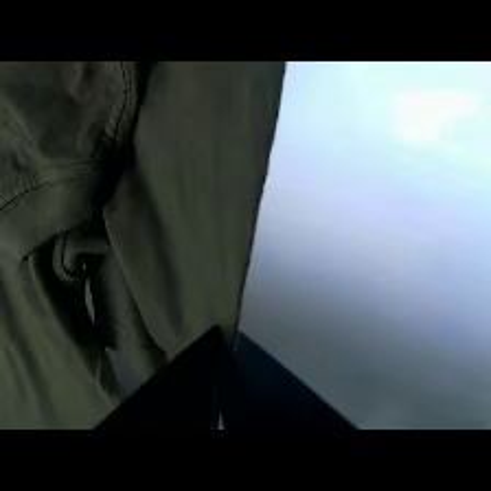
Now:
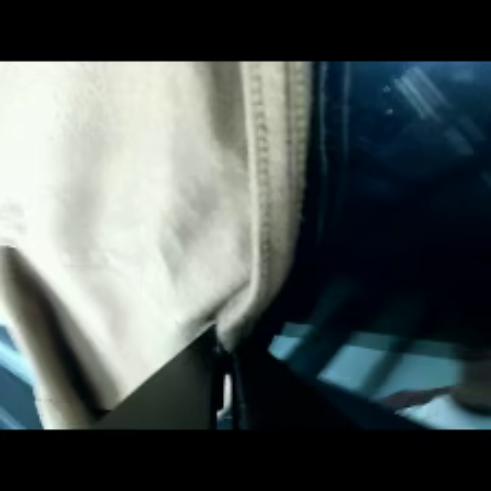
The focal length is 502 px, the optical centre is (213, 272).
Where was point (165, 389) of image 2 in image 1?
on the gripper
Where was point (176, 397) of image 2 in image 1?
on the gripper
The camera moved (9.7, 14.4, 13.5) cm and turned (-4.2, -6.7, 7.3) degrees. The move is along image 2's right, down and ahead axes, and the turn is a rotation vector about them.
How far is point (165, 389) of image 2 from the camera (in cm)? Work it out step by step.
Same point in image 1: it moves with the camera, so can't triangulate
Depth by eye ≈ 11.5 cm
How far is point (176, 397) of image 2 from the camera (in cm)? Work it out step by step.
Same point in image 1: it moves with the camera, so can't triangulate
Depth by eye ≈ 11.1 cm
